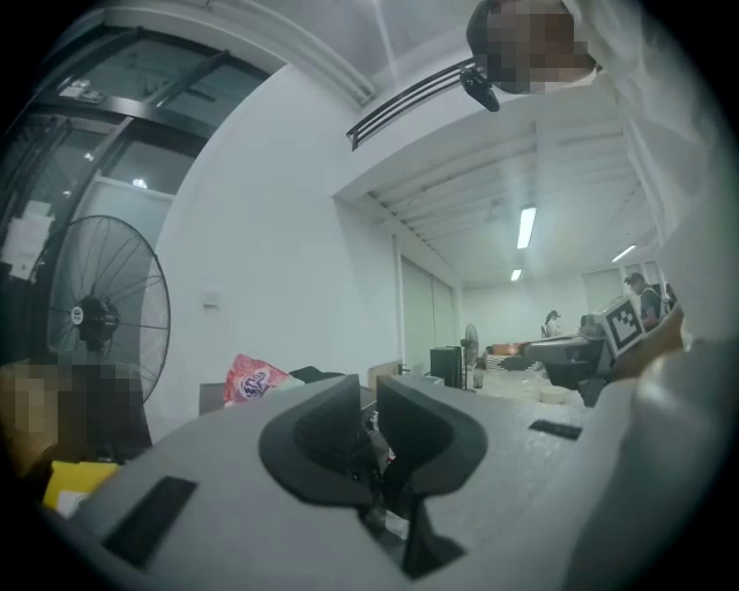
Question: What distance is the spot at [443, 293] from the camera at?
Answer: About 196.4 inches.

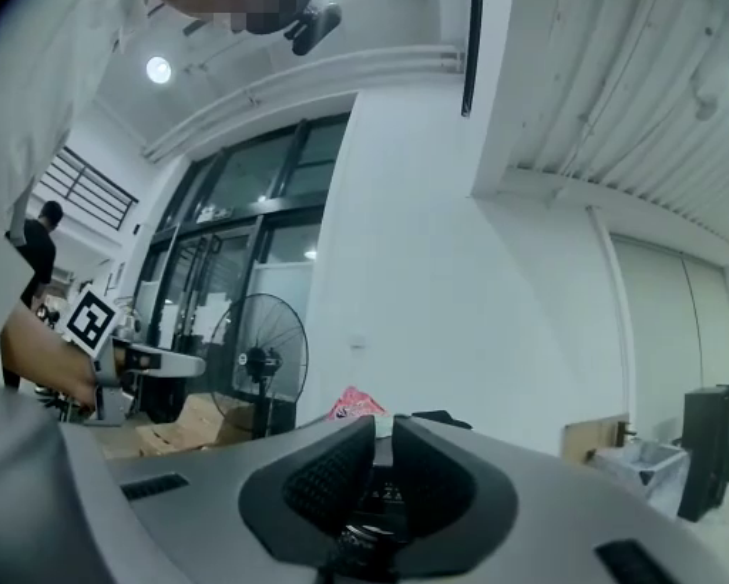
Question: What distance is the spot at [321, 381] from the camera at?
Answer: About 53.0 inches.

